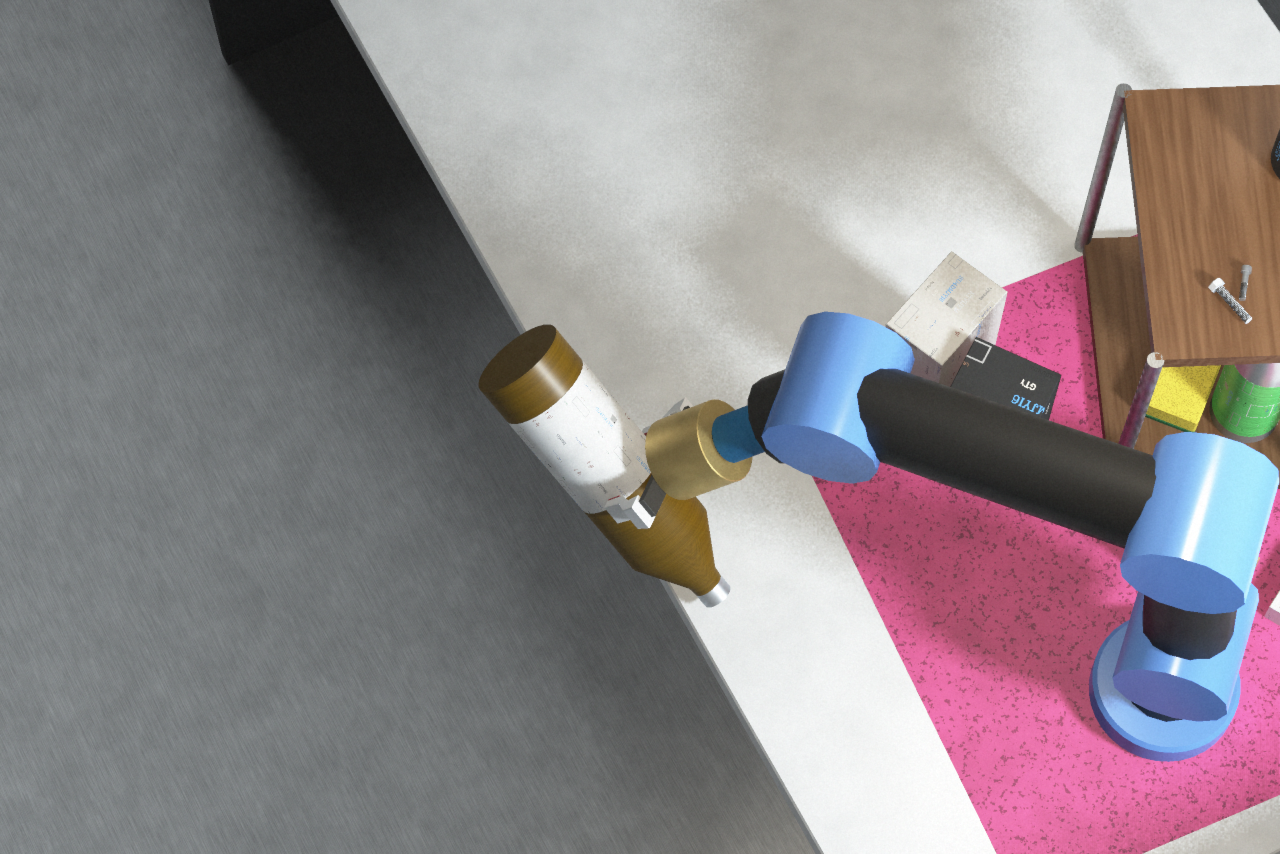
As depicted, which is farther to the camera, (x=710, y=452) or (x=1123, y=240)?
(x=1123, y=240)

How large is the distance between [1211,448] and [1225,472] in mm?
23

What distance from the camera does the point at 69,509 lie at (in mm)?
3959

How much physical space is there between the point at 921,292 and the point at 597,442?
342 mm

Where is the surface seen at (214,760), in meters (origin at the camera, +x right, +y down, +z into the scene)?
(-0.520, 0.407, 3.825)

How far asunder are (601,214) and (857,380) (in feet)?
1.73

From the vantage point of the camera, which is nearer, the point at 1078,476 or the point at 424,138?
the point at 1078,476

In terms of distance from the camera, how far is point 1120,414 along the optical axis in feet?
9.87

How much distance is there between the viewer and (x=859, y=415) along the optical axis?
2.67m

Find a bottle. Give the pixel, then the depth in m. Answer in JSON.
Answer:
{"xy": [598, 457], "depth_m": 2.817}

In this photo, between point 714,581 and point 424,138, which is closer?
point 714,581

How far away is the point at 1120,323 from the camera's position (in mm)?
3047

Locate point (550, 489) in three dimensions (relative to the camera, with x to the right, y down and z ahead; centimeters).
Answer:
(-11.3, 7.9, 396.6)

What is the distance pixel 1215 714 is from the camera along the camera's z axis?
2.76m

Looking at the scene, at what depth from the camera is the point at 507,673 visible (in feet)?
12.69

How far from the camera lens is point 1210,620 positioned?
2.64 meters

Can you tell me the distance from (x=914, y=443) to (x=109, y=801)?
152.2 centimetres

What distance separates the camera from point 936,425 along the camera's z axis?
262.9 cm
